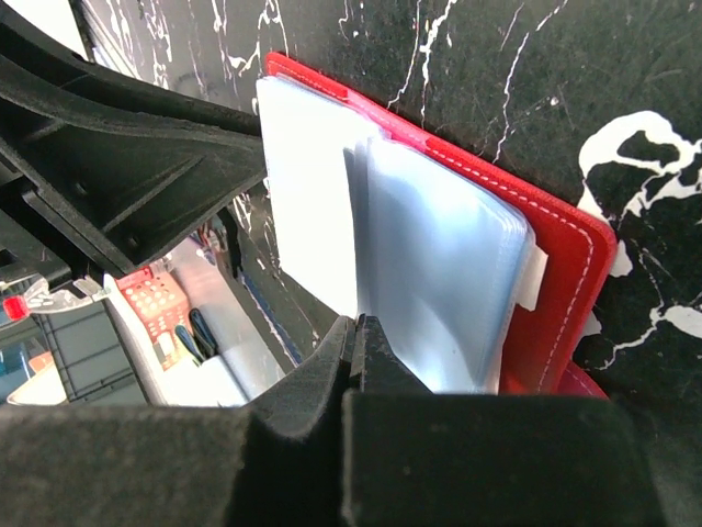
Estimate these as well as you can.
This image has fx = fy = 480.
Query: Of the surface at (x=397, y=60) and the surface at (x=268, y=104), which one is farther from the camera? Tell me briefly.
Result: The surface at (x=268, y=104), I'd say.
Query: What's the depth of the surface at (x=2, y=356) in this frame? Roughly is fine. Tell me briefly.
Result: Maybe 101 in.
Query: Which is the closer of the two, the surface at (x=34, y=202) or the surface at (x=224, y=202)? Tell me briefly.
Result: The surface at (x=34, y=202) is the nearer one.
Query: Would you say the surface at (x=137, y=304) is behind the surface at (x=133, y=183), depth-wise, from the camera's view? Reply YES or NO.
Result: YES
